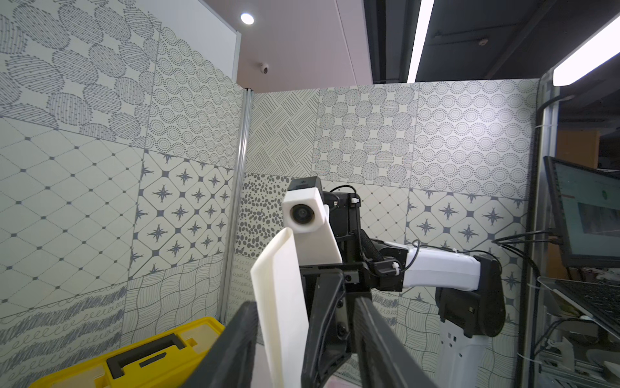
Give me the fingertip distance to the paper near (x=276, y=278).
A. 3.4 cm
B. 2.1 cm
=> B. 2.1 cm
